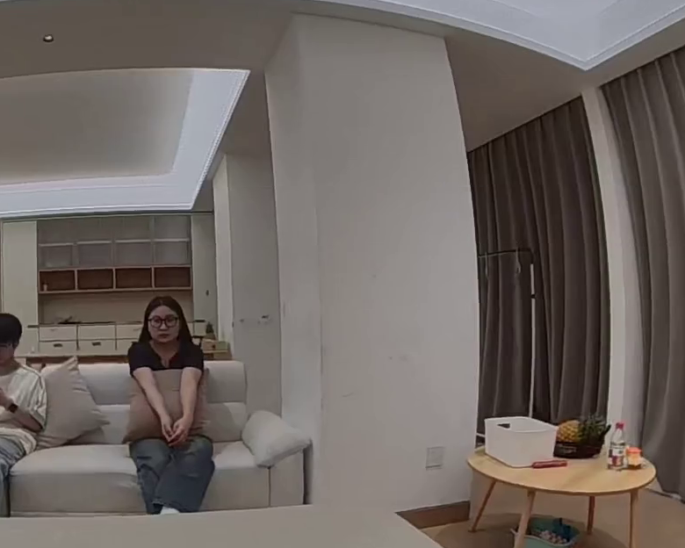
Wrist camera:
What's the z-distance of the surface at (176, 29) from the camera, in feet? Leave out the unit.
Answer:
7.1
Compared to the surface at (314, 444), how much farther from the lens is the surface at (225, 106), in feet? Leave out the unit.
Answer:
4.1
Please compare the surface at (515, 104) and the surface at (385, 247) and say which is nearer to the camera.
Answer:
surface at (385, 247)
